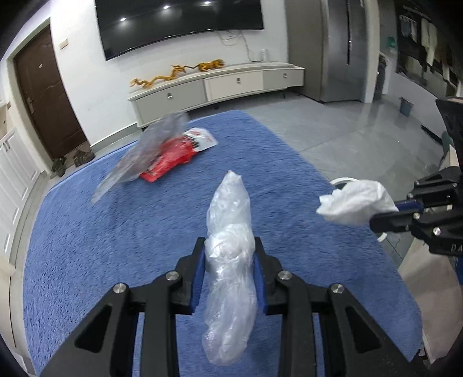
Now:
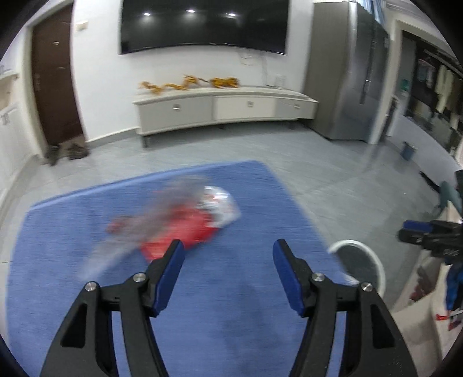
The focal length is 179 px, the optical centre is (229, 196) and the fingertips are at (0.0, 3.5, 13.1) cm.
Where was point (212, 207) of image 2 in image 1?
[197, 138]
